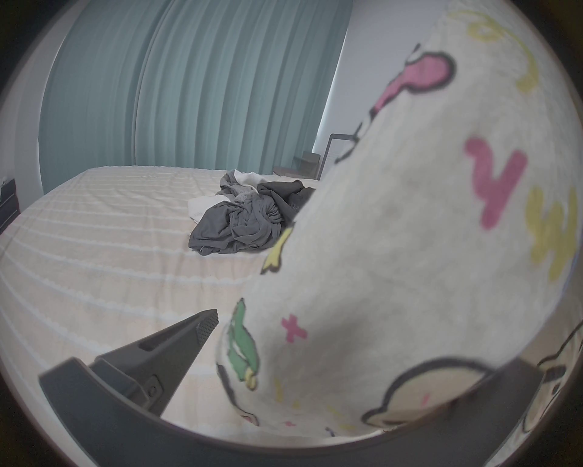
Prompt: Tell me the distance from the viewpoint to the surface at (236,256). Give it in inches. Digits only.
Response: 13.6

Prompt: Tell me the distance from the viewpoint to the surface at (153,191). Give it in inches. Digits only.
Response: 20.6

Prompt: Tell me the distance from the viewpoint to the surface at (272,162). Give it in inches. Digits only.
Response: 59.1

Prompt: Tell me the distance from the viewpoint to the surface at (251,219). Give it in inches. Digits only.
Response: 12.9

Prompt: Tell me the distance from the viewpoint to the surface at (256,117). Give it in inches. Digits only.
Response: 45.9

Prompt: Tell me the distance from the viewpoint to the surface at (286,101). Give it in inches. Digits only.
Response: 46.8

